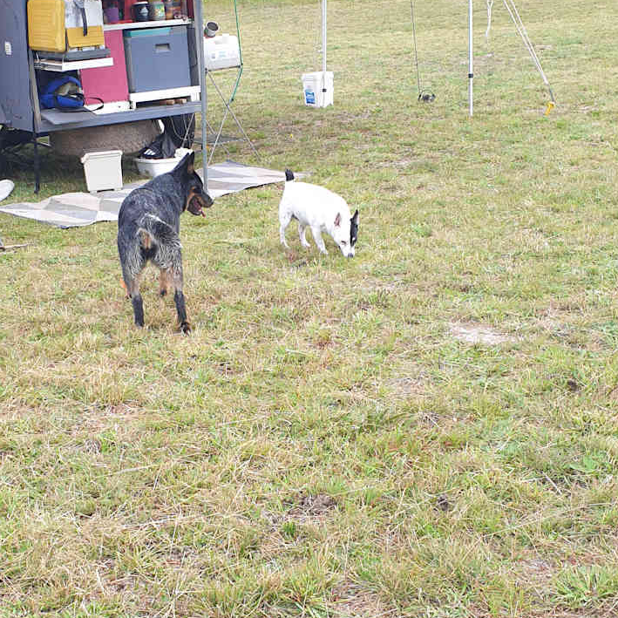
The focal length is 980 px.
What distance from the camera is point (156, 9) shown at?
27.8 ft

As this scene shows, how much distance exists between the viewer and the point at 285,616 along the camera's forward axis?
2618mm

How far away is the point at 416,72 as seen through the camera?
13519mm

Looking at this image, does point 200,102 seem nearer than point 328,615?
No

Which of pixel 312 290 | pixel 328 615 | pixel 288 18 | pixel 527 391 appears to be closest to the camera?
pixel 328 615

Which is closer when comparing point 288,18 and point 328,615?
point 328,615

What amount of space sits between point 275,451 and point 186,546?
0.63m

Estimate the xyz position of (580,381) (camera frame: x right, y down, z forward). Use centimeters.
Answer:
(108, 29, 399)

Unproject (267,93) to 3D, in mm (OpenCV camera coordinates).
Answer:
(-546, -2757, 12738)

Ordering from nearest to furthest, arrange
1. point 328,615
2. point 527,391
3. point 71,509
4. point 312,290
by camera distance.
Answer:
point 328,615 < point 71,509 < point 527,391 < point 312,290

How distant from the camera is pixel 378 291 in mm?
5152

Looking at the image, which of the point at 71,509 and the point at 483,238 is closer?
the point at 71,509

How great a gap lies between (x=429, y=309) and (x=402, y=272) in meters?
0.69

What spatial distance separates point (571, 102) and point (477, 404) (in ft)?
24.7

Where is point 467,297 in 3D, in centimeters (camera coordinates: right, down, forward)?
(80, -5, 503)

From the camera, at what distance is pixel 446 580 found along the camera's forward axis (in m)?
2.73

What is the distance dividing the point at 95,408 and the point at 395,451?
122cm

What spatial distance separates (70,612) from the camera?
261cm

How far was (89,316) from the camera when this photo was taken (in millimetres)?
4894

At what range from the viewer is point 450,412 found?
12.3 feet

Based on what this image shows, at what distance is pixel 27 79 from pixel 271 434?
5.31 metres

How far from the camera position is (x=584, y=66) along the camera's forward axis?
12.7m

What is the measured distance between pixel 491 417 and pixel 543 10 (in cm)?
1681
